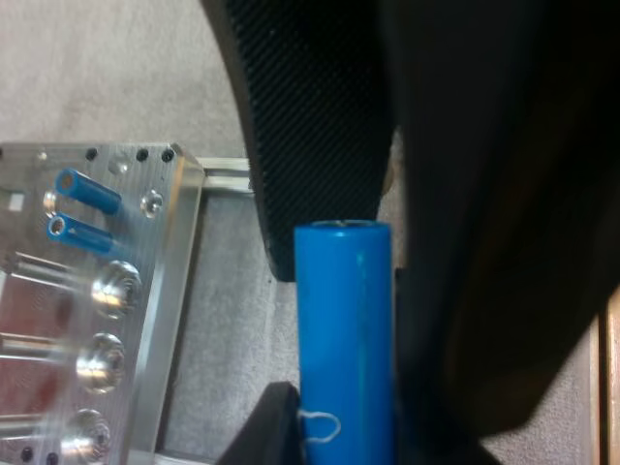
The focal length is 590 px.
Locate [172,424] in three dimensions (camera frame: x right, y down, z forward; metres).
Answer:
(-0.113, 0.137, 0.447)

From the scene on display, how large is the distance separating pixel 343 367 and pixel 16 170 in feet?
1.549

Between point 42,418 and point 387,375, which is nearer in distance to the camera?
point 387,375

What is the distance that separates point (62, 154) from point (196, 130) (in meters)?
0.107

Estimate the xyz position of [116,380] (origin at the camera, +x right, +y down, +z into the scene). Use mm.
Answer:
(-141, 94, 408)

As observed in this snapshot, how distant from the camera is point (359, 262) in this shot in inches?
3.20

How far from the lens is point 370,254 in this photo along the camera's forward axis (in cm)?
8.2

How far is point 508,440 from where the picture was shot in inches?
14.75

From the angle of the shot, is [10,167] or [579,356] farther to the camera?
[10,167]

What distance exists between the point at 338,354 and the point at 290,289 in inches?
14.30

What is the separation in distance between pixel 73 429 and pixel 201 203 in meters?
0.191

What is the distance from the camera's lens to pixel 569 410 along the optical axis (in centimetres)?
36.8

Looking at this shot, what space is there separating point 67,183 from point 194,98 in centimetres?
15.3

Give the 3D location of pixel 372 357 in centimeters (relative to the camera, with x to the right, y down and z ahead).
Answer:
(0.7, 1.6, 8.4)

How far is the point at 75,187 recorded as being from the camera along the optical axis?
399 mm

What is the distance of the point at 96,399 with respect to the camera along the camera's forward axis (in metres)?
0.409

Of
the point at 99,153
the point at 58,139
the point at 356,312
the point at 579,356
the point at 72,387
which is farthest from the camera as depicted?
the point at 58,139

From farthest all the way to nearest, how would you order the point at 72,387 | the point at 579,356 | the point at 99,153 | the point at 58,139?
the point at 58,139 → the point at 99,153 → the point at 72,387 → the point at 579,356

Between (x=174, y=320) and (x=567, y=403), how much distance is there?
273 millimetres

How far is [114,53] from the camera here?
550 millimetres

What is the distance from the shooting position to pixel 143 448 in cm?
41.2

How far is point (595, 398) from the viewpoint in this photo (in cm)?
36.6
